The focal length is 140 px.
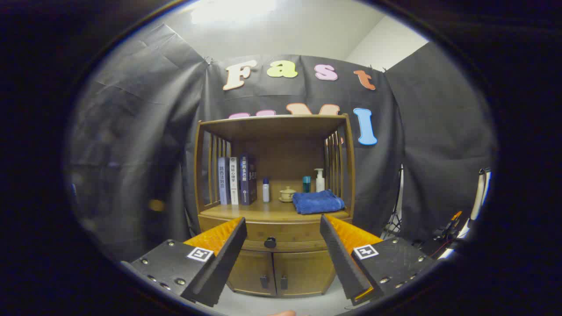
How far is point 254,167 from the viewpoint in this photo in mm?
766

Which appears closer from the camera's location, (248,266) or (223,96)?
(248,266)

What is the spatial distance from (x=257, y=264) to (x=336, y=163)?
22.33 inches

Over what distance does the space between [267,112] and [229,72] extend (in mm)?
614

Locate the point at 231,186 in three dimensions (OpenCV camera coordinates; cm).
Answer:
(-24.4, 11.9, 62.9)

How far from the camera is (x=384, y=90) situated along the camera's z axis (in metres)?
0.888

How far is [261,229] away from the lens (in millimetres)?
408

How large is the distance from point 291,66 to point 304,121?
2.808 feet

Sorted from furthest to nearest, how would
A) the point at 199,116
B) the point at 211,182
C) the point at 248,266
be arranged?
the point at 199,116, the point at 211,182, the point at 248,266

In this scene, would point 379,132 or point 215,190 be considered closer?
point 215,190

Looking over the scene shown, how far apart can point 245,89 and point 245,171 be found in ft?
2.402

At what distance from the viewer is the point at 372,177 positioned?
2.739 feet

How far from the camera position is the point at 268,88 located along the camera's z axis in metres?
0.903

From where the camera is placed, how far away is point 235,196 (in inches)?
24.64

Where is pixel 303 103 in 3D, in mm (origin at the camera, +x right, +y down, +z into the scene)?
(132, -471, 898)

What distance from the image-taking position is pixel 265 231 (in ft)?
1.333

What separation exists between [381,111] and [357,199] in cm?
80.0

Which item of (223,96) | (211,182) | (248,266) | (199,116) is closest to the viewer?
(248,266)

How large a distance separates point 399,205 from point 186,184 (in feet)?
5.352

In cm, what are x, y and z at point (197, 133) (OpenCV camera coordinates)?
(-32.6, -13.1, 46.5)

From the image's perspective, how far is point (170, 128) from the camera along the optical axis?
639 mm

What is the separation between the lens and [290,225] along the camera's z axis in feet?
1.334
